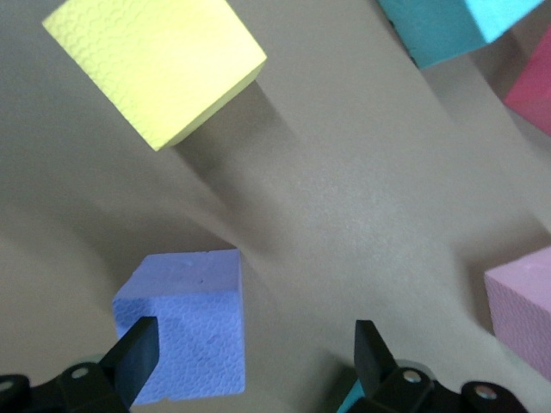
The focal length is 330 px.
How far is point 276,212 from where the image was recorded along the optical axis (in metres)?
0.216

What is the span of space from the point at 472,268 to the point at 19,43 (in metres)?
0.318

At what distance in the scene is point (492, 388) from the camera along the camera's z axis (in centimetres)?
9.6

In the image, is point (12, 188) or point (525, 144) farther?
point (525, 144)

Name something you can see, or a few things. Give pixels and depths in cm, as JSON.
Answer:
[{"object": "purple block", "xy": [185, 322], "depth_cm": 15.8}]

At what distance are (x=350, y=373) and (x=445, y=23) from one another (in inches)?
9.26

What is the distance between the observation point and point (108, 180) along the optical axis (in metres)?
0.198

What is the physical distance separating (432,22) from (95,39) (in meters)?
0.158

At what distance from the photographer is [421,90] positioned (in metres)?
0.210

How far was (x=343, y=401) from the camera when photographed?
0.842 feet

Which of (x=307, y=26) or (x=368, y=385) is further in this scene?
(x=307, y=26)

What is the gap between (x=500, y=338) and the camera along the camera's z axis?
0.828 feet

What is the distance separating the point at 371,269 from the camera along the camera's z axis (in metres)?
0.234

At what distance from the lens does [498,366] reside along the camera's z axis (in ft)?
0.882

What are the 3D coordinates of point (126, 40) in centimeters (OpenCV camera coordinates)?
(-5.8, -6.5, 12.6)

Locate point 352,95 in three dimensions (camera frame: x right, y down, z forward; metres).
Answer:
(0.046, -0.071, 0.205)

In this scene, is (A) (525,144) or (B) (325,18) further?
(A) (525,144)

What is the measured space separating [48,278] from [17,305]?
0.027 meters
